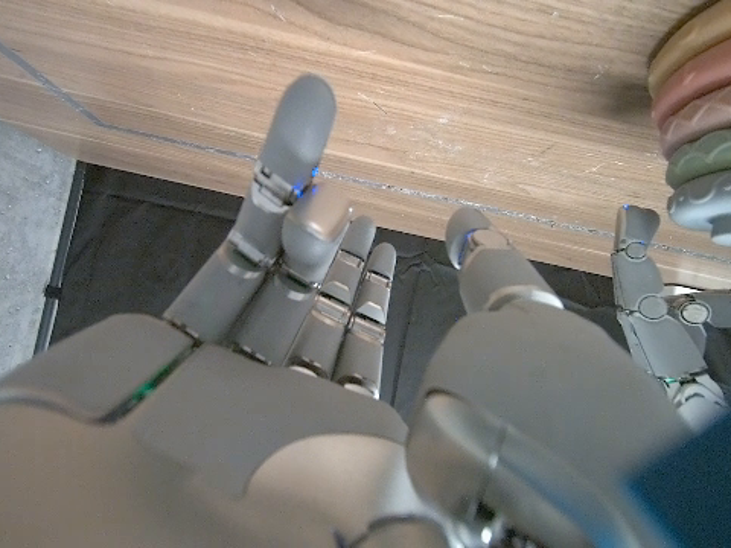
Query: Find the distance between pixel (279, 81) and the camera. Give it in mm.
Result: 295mm
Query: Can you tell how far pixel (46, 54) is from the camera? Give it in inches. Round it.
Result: 12in
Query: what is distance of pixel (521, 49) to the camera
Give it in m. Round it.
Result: 0.22m
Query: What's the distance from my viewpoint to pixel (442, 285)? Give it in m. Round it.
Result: 0.77m
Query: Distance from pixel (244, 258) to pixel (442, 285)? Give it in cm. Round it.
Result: 71cm
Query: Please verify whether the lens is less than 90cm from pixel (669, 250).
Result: yes
